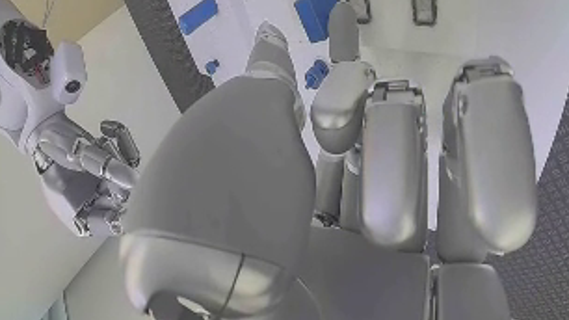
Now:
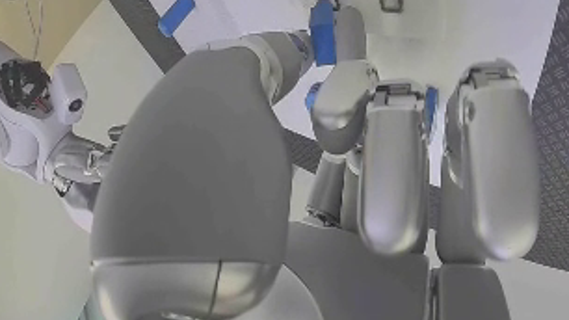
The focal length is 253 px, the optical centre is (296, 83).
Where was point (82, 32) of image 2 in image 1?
[94, 35]
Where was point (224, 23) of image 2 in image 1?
[245, 34]
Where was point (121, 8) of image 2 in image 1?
[138, 14]
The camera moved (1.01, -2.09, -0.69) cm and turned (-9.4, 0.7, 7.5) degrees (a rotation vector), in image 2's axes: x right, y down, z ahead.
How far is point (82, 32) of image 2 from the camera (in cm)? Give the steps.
Match in image 1: (94, 35)
Lens distortion: too large to triangulate
Estimated depth ≈ 100.7 cm
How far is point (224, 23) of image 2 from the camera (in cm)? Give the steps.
Match in image 1: (245, 34)
Lens distortion: too large to triangulate
Estimated depth ≈ 21.7 cm
